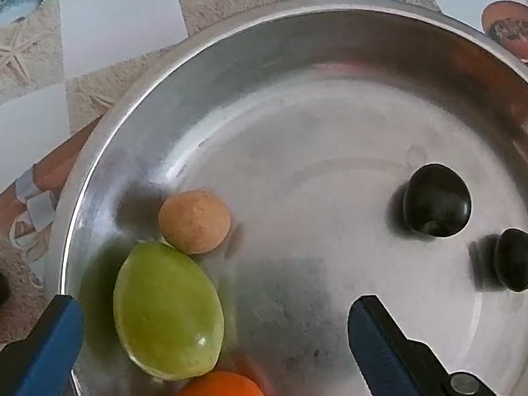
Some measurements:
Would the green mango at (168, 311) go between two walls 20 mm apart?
No
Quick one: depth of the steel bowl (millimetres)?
171 mm
